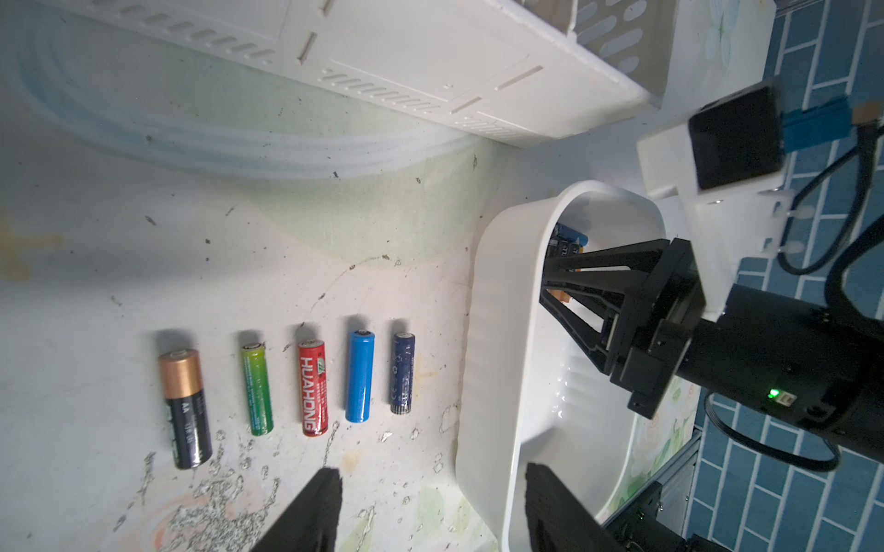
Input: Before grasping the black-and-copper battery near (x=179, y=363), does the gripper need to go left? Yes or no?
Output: Yes
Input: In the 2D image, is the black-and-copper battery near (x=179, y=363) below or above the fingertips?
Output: In the 2D image, the black-and-copper battery near (x=179, y=363) is above the fingertips.
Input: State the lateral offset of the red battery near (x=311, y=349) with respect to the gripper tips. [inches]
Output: My estimate is 2.4 in to the left.
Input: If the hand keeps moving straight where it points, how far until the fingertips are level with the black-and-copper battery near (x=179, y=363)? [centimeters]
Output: 4.0 cm from the fingertips.
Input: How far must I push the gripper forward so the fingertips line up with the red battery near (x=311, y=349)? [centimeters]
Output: The red battery near (x=311, y=349): 6.6 cm.
